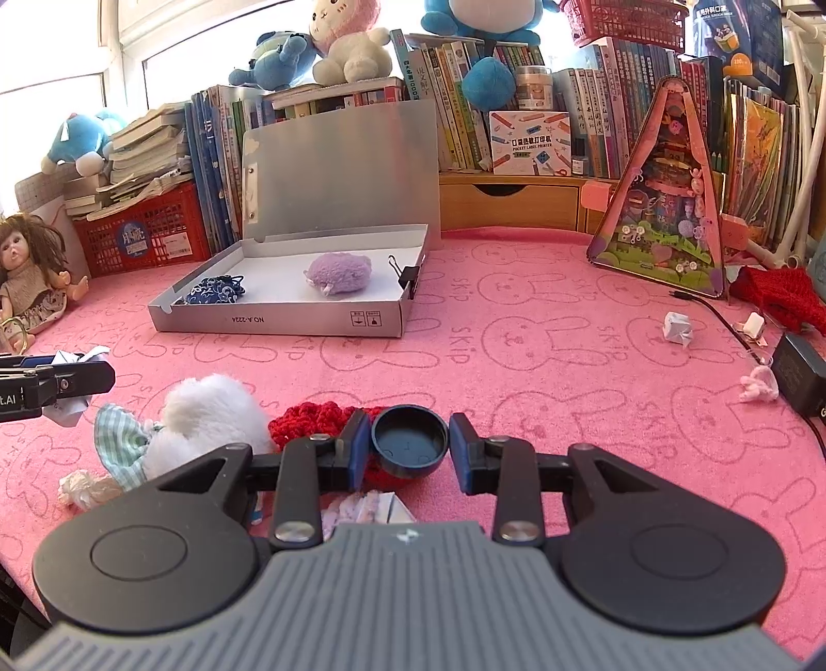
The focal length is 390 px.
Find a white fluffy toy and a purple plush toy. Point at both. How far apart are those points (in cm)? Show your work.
White fluffy toy: pixel (207, 413), depth ≈ 18.3 cm
Purple plush toy: pixel (336, 271), depth ≈ 39.1 cm
Gap in the image plane ≈ 11.0 cm
Depth gap = 39.1 − 18.3 = 20.8 cm
Straight-line distance = √(gap in the image plane² + depth gap²) = √(11.0² + 20.8²) = 23.5 cm
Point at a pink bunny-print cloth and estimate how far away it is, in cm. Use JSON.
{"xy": [549, 348], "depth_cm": 30.1}
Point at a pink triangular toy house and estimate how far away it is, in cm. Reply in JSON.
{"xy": [658, 232], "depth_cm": 36.7}
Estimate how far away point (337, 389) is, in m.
0.278
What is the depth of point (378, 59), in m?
0.498
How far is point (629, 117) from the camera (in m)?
0.447
